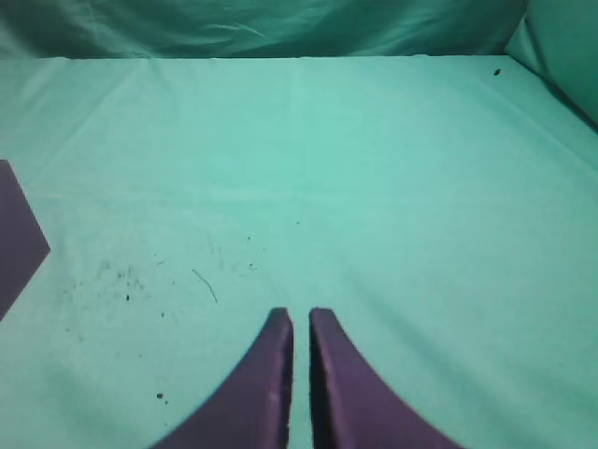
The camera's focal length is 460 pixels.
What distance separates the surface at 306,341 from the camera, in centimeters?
27.2 cm.
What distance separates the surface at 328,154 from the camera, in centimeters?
45.0 cm.
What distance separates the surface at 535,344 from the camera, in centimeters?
26.9 cm.
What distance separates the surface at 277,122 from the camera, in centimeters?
51.1 cm.
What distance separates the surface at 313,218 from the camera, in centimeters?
36.9 cm.
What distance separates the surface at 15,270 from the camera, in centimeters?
30.7 cm.
